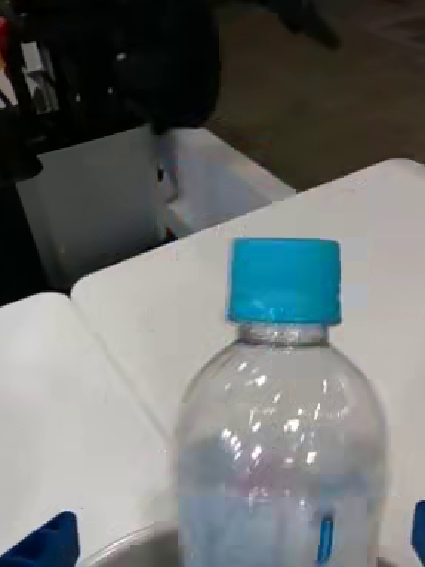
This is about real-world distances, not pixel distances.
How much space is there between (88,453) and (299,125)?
2917mm

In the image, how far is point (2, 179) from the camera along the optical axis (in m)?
1.023

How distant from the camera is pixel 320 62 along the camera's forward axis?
3.844 m

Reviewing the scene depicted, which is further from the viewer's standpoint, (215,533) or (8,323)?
(8,323)

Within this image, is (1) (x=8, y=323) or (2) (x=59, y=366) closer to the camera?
(2) (x=59, y=366)

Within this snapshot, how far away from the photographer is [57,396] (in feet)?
2.026

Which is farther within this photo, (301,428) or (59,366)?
(59,366)

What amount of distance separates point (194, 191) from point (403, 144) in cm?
150.6

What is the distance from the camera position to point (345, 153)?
9.736 ft

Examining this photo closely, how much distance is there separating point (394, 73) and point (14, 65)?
2.970m

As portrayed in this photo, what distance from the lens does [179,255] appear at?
2.633 feet

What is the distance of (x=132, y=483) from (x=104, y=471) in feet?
0.104

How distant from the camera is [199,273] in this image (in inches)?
30.29

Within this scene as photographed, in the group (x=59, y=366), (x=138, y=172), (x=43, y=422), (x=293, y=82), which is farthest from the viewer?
(x=293, y=82)

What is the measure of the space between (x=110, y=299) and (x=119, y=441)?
0.721 feet

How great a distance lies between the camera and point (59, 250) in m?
1.265

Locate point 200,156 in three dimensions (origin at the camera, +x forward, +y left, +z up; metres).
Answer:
(1.902, 0.035, 0.394)

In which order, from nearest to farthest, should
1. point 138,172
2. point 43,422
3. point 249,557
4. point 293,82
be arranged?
1. point 249,557
2. point 43,422
3. point 138,172
4. point 293,82

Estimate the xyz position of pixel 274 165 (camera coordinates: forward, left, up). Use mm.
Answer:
(2917, -305, 568)

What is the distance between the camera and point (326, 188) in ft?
2.995

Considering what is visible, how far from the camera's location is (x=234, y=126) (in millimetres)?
3252

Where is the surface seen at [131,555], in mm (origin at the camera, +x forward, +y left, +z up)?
(240, 35, -117)

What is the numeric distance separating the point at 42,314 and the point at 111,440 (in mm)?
220
